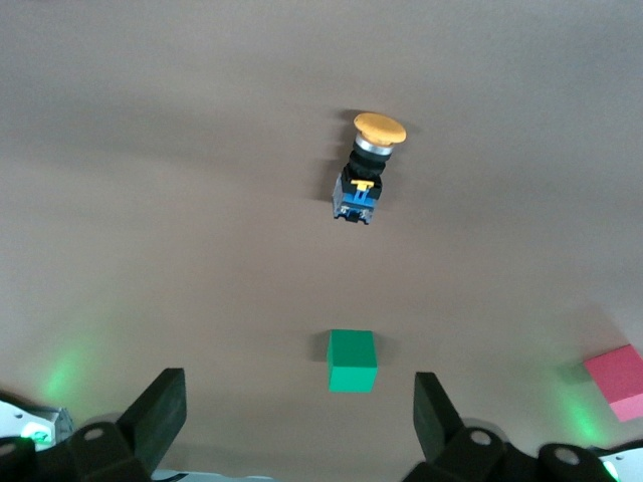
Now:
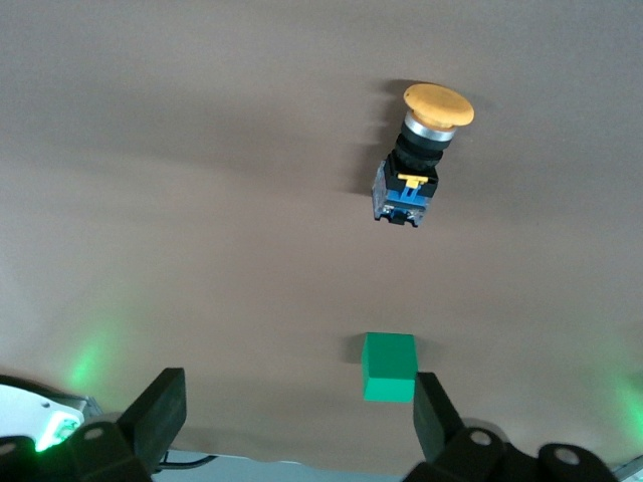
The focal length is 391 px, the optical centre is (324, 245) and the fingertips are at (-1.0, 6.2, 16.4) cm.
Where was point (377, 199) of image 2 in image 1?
[335, 202]
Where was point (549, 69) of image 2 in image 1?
[461, 105]
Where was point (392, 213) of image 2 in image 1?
[348, 213]
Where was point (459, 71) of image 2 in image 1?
[395, 105]
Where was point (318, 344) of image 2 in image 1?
[287, 344]
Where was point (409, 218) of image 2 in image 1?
[361, 217]
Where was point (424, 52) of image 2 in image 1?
[368, 90]
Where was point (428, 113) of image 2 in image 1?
[371, 133]
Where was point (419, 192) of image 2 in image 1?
[368, 195]
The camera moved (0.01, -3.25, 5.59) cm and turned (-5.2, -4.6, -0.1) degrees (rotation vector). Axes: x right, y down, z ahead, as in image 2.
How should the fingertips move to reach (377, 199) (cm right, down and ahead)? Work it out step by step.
In image 1: (335, 202)
Lens distortion: small
Without the rotation = (335, 202) rotated by (5.2, 4.6, 0.1) degrees = (367, 165)
Disparity in y = 165 − 199 = -34 px
Pixels from centre = 165 − 245 = -80 px
Depth = (focal length × move down − pixels from centre × move ahead) / disparity = (391 × (-3.25) − (-80) × 5.59) / (-34) = (-1270.75 − (-447.2)) / (-34) = -823.55 / (-34) = 24.2 cm
Right of the camera = (x − centre x) × depth / focal length = (377 − 324) × 24.2 / 391 = 3.3 cm
Down from the camera = (y − centre y) × depth / focal length = (199 − 245) × 24.2 / 391 = -2.8 cm
Offset = (right, down, depth) − fingertips = (3.3, -2.8, 24.2) − (-1.0, 6.2, 16.4) = (4.3, -9.0, 7.8) cm
Between the fingers? no
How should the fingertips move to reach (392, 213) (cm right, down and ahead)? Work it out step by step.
In image 1: (348, 213)
Lens distortion: small
Without the rotation = (348, 213) rotated by (5.2, 4.6, 0.1) degrees = (380, 177)
Disparity in y = 177 − 213 = -36 px
Pixels from centre = 177 − 245 = -68 px
Depth = (focal length × move down − pixels from centre × move ahead) / disparity = (391 × (-3.25) − (-68) × 5.59) / (-36) = (-1270.75 − (-380.12)) / (-36) = -890.63 / (-36) = 24.7 cm
Right of the camera = (x − centre x) × depth / focal length = (392 − 324) × 24.7 / 391 = 4.3 cm
Down from the camera = (y − centre y) × depth / focal length = (213 − 245) × 24.7 / 391 = -2.0 cm
Offset = (right, down, depth) − fingertips = (4.3, -2.0, 24.7) − (-1.0, 6.2, 16.4) = (5.3, -8.2, 8.3) cm
Between the fingers? no
